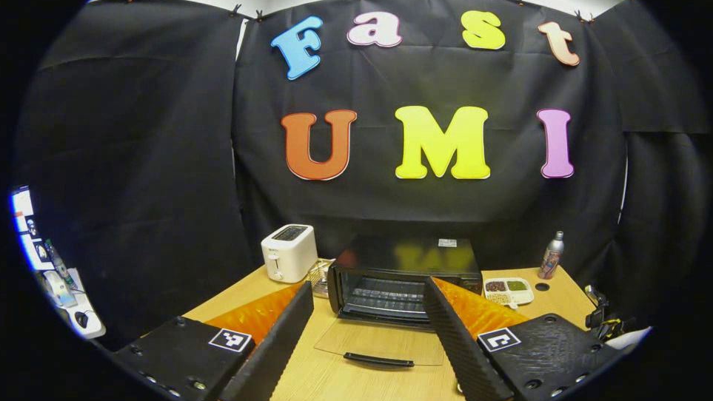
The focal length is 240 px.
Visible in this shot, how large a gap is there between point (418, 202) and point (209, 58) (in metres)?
1.054

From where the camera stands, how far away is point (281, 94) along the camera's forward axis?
0.836m

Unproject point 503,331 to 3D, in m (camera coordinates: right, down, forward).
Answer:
(0.056, 0.061, 0.067)

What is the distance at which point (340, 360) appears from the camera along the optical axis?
38.2 centimetres

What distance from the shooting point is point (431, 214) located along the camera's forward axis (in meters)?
0.772

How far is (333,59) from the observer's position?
0.758 metres

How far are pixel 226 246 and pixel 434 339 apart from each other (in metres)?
0.858

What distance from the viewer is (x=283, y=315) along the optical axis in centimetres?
10.2

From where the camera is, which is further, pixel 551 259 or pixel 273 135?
pixel 273 135

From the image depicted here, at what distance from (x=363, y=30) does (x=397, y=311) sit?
107.1 cm

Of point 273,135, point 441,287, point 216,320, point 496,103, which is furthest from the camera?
point 273,135

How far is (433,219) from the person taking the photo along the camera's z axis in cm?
77.1

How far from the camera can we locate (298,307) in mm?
118

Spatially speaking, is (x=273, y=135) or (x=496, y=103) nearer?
(x=496, y=103)

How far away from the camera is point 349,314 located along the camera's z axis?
0.507 meters

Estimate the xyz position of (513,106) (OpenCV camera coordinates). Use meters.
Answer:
(0.546, -0.363, 0.631)

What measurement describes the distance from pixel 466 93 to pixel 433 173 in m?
0.346
